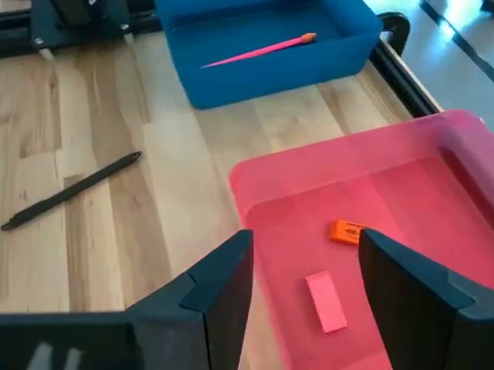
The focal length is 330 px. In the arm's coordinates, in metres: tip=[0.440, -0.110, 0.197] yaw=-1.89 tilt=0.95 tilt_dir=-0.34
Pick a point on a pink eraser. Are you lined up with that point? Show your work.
Pink eraser: at (326, 302)
Where the gripper would land if lowered straight down: (285, 343)
Gap right in the image ≈ 0.036 m
Gap up in the image ≈ 0.032 m
Image right, in the arm's axes = (cos(yaw), sin(yaw)) = (cos(-1.89), sin(-1.89)) = (-0.314, -0.949)
Image up, in the arm's axes = (-sin(yaw), cos(yaw)) = (0.949, -0.314)
Move = gap right · image right + gap up · image up = 0.036 · (-0.314, -0.949) + 0.032 · (0.949, -0.314) = (0.019, -0.044) m
Goal = tip + move = (0.440, -0.110) + (0.019, -0.044) = (0.459, -0.154) m
Length of the move = √(0.019² + (-0.044)²) = 0.048 m
Lined up (within 0.02 m)? 0.048 ≥ 0.02, so no
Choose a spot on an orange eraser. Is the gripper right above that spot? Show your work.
Orange eraser: at (348, 233)
Where the gripper would land if lowered straight down: (285, 343)
Gap right in the image ≈ 0.062 m
Gap up in the image ≈ 0.097 m
Image right, in the arm's axes = (cos(yaw), sin(yaw)) = (cos(-1.89), sin(-1.89)) = (-0.314, -0.949)
Image up, in the arm's axes = (-sin(yaw), cos(yaw)) = (0.949, -0.314)
Move = gap right · image right + gap up · image up = 0.062 · (-0.314, -0.949) + 0.097 · (0.949, -0.314) = (0.073, -0.089) m
Goal = tip + move = (0.440, -0.110) + (0.073, -0.089) = (0.513, -0.199) m
Length of the move = √(0.073² + (-0.089)²) = 0.115 m
Lined up (within 0.02 m)? 0.115 ≥ 0.02, so no
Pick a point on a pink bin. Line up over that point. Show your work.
Pink bin: at (479, 163)
Where the gripper would land if lowered straight down: (285, 343)
Gap right in the image ≈ 0.210 m
Gap up in the image ≈ 0.174 m
Image right, in the arm's axes = (cos(yaw), sin(yaw)) = (cos(-1.89), sin(-1.89)) = (-0.314, -0.949)
Image up, in the arm's axes = (-sin(yaw), cos(yaw)) = (0.949, -0.314)
Move = gap right · image right + gap up · image up = 0.210 · (-0.314, -0.949) + 0.174 · (0.949, -0.314) = (0.099, -0.254) m
Goal = tip + move = (0.440, -0.110) + (0.099, -0.254) = (0.539, -0.364) m
Length of the move = √(0.099² + (-0.254)²) = 0.273 m
Lined up already (within 0.02 m)? 0.273 ≥ 0.02, so no
